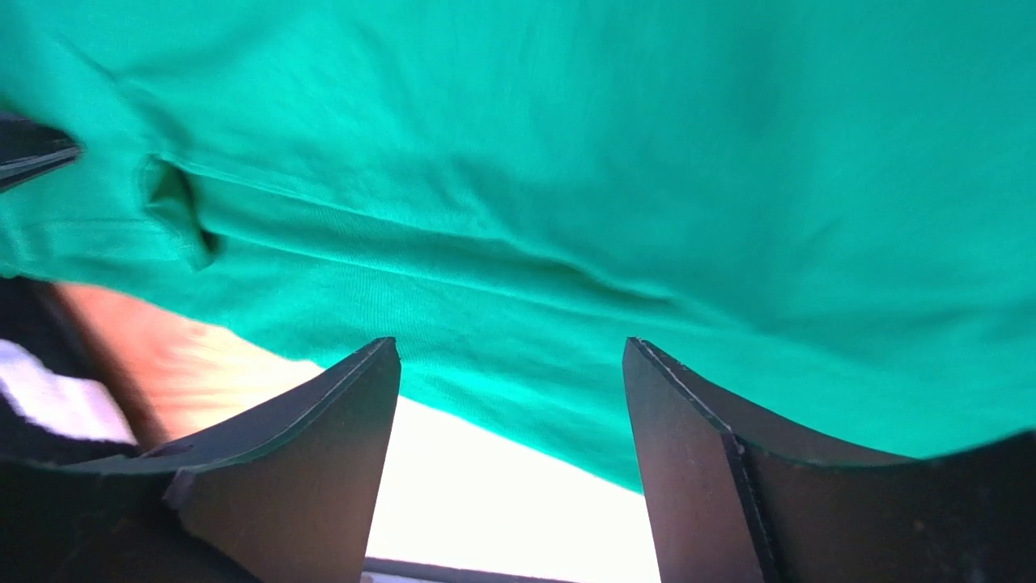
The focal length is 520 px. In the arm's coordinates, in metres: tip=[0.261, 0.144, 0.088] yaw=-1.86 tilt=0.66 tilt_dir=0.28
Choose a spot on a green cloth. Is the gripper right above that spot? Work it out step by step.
Green cloth: pixel (515, 180)
Spot straight below the gripper: (578, 277)
Offset right in the image ≈ -0.026 m
Offset up in the image ≈ 0.038 m
Image right, in the arm's axes = (cos(yaw), sin(yaw)) = (cos(-1.86), sin(-1.86)) = (-0.285, -0.958)
Image up, in the arm's axes = (-sin(yaw), cos(yaw)) = (0.958, -0.285)
Move = offset right * image right + offset up * image up = -0.026 * (-0.285, -0.958) + 0.038 * (0.958, -0.285) = (0.044, 0.014) m
Target = tip + move = (0.261, 0.144) + (0.044, 0.014) = (0.305, 0.158) m
Length of the move = sqrt(0.044^2 + 0.014^2) = 0.046 m
Lined up (within 0.02 m)? 0.046 >= 0.02, so no
